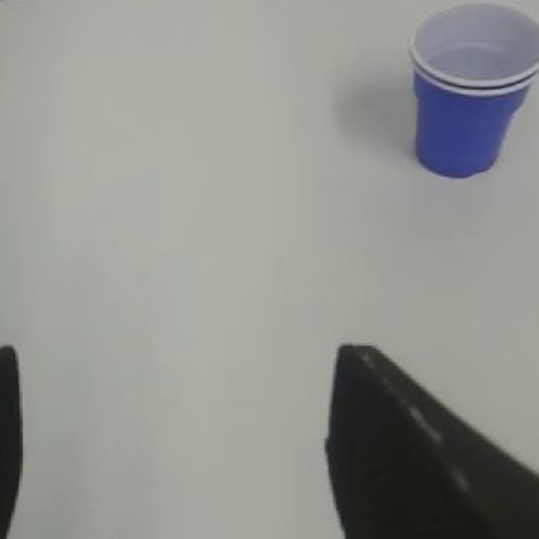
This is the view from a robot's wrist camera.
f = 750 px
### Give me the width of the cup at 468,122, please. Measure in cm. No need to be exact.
I'd put it at 7 centimeters.

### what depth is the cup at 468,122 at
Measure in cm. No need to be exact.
Approximately 43 centimeters.

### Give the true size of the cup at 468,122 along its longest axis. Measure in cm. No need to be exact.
Somewhere around 10 centimeters.

